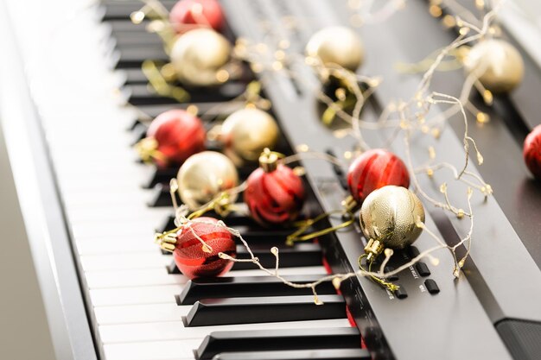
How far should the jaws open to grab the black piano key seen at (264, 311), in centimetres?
1.2

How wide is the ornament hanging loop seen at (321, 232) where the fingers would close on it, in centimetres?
1.1

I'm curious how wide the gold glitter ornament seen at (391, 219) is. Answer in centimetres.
3.5

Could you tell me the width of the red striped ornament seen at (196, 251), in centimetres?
3.4

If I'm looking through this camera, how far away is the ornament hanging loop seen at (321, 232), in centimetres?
77.0

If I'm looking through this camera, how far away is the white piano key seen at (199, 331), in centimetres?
72.4

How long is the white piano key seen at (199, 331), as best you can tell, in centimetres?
13.4

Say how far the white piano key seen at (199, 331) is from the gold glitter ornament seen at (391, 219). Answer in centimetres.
12.0

